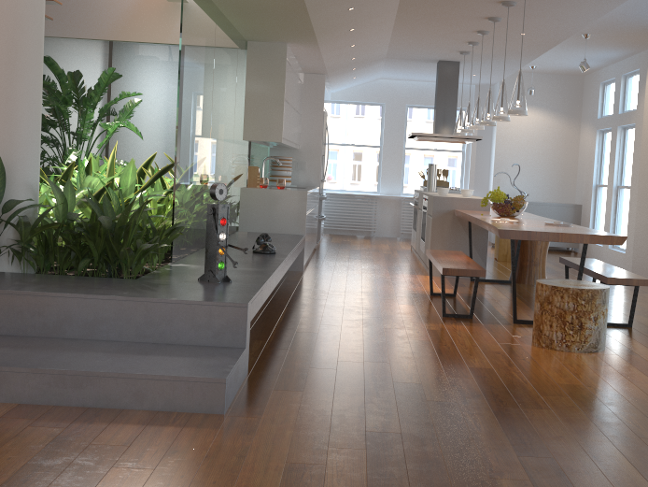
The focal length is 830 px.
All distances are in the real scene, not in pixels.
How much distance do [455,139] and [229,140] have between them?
3.84m

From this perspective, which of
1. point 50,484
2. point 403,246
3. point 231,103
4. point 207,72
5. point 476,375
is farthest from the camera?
point 403,246

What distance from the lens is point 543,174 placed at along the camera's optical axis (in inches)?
500

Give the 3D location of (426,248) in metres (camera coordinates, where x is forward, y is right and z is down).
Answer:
(9.02, 1.12, 0.05)

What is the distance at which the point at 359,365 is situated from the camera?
4487 millimetres

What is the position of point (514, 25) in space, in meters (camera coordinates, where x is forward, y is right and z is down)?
(7.85, 1.83, -2.10)

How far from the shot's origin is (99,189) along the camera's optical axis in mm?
5681

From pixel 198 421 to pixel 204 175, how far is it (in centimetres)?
333

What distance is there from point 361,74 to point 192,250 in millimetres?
6279

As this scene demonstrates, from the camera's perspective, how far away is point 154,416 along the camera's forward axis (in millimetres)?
3436

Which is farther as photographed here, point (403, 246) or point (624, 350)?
point (403, 246)

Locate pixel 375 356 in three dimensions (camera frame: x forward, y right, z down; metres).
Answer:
(4.71, 0.30, 0.64)

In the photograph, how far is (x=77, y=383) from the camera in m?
3.51

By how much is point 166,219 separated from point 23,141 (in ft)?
4.40

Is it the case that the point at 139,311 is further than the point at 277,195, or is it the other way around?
the point at 277,195

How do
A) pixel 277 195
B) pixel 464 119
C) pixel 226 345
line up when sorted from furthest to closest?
pixel 464 119, pixel 277 195, pixel 226 345

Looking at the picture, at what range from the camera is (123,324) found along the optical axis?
13.4 feet

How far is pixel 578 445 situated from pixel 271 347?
2040 mm

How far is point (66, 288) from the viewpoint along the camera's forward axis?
4.25 m

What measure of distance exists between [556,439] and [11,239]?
10.3 feet

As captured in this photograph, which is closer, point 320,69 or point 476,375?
point 476,375

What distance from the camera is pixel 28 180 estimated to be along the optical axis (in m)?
4.78

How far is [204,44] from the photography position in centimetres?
609
